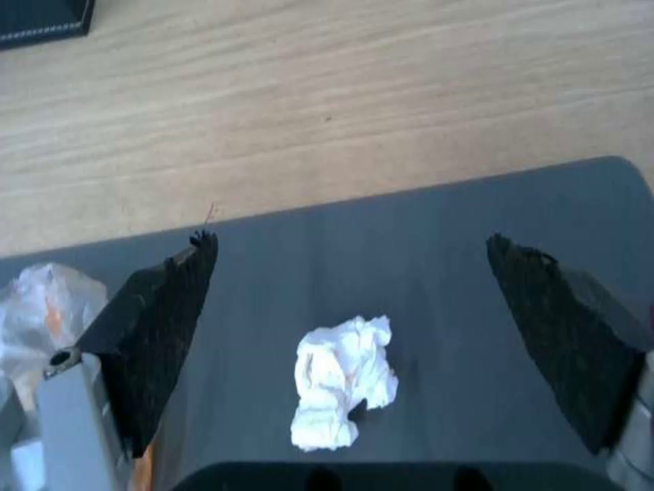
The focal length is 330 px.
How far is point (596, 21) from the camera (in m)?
0.25
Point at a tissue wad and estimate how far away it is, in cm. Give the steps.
Location: (344, 382)
Edge pixels: (296, 385), (398, 382)
Size in the image = √((398 - 296)² + (385 - 382)²) = 102 px
Physical size ≈ 4.8 cm
Depth = focal length · physical size / size in the image = 330 · 4.8 / 102 = 15.5 cm
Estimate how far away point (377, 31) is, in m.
0.26
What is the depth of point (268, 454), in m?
0.16
